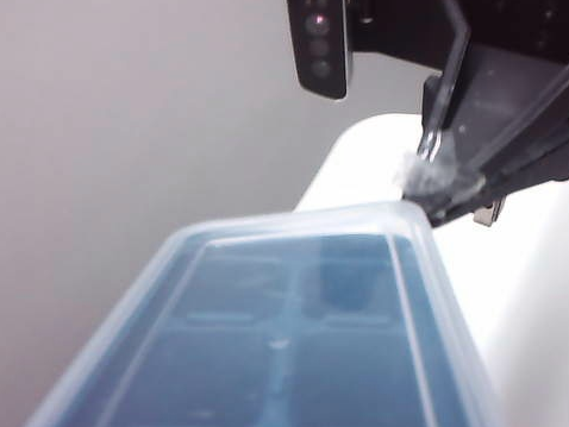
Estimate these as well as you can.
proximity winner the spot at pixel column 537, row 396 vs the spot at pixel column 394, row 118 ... The spot at pixel column 537, row 396.
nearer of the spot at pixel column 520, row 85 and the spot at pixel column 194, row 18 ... The spot at pixel column 520, row 85.
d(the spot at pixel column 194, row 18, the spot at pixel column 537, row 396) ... 601 millimeters.
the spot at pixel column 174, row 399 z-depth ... 117 millimeters.
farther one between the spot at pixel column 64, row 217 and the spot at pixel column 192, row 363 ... The spot at pixel column 64, row 217.
